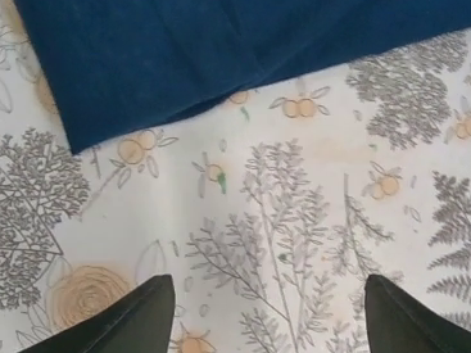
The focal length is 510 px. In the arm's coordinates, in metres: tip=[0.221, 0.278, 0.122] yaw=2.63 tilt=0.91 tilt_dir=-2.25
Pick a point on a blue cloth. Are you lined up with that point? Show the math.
Blue cloth: at (159, 12)
Going straight down, the gripper lands at: (225, 264)
Error right in the picture ~ -0.033 m
Error up in the picture ~ 0.118 m
Picture right, in the arm's axes = (cos(yaw), sin(yaw)) = (cos(2.63), sin(2.63)) = (-0.872, 0.490)
Picture up, in the arm's axes = (-sin(yaw), cos(yaw)) = (-0.490, -0.872)
Move = error right * picture right + error up * picture up = -0.033 * (-0.872, 0.490) + 0.118 * (-0.490, -0.872) = (-0.029, -0.119) m
Goal = tip + move = (0.221, 0.278) + (-0.029, -0.119) = (0.192, 0.159) m
Distance to move = sqrt((-0.029)**2 + (-0.119)**2) = 0.122 m
Lined up (within 0.02 m)? 0.122 >= 0.02, so no
